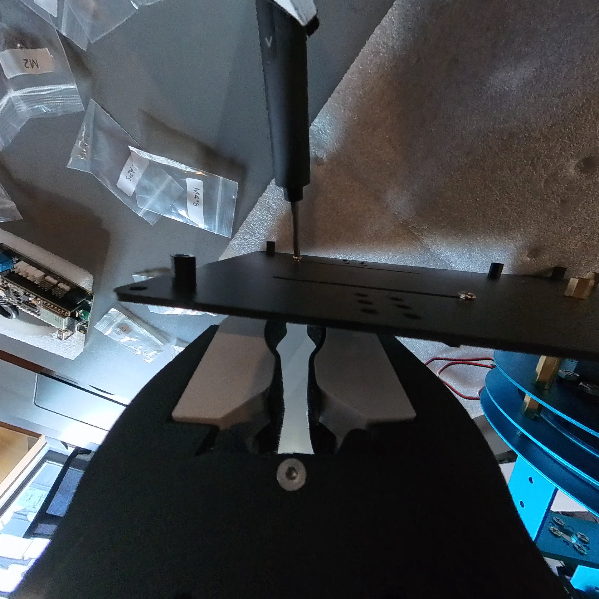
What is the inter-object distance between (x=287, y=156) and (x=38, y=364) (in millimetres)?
386

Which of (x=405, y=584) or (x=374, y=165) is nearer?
(x=405, y=584)

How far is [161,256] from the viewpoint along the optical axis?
19.4cm

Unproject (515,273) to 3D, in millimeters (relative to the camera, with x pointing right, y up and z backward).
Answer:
(150, 18, -174)

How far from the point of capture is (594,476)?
91 mm

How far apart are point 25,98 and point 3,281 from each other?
127 millimetres

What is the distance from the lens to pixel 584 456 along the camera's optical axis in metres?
0.101

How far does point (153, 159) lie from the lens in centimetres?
15.0

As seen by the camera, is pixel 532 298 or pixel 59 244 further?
pixel 59 244

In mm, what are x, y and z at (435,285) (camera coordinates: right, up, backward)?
(56, 6, -103)

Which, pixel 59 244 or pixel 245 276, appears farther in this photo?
pixel 59 244

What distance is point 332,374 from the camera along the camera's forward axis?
7.6 centimetres

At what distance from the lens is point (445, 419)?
0.064 meters

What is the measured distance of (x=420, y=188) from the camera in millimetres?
148

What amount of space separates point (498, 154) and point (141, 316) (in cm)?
28.9

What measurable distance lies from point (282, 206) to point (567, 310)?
141 millimetres

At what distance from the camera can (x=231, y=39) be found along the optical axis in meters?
0.120

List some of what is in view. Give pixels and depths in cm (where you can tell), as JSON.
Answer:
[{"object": "circuit board", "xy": [42, 301], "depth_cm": 19.0}, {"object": "screwdriver", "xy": [287, 113], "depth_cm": 9.7}, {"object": "small screw", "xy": [297, 258]}, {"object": "brass standoff", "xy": [577, 287], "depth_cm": 10.2}, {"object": "flat black plate", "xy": [356, 298], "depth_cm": 7.2}, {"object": "blue metal chassis", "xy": [534, 405], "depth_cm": 11.7}]
